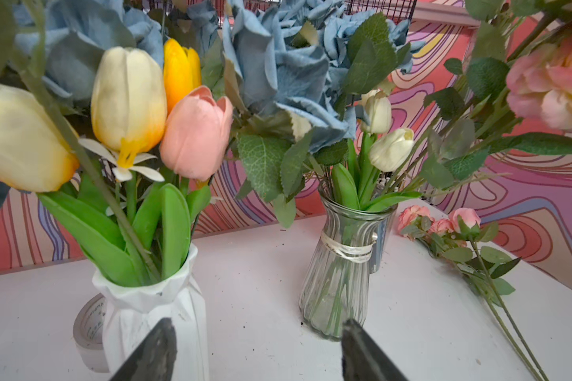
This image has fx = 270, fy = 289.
Would the white vase survive a crop that discards the right half of the image?
(A) no
(B) yes
-> (B) yes
Imagine walking toward the camera from a point far beyond both objects along its line of sight. Which would you reach first, the tape roll or the white vase?
(A) the white vase
(B) the tape roll
-> (B) the tape roll
Which would a tape measure from the camera show a smaller reading for, the white vase or the tape roll?
(A) the tape roll
(B) the white vase
-> (B) the white vase
